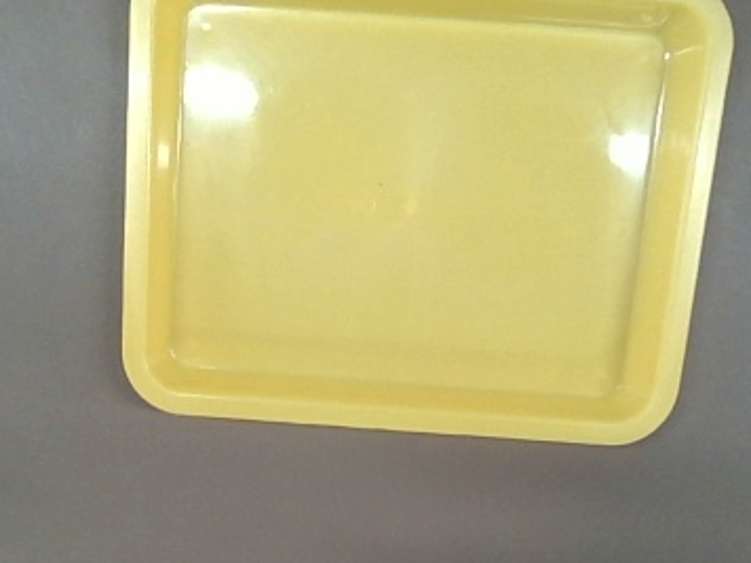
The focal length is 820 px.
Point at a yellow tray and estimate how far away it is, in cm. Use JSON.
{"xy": [420, 178], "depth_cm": 49.0}
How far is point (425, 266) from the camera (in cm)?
50.1
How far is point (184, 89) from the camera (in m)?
0.483
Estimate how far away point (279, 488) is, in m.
0.532
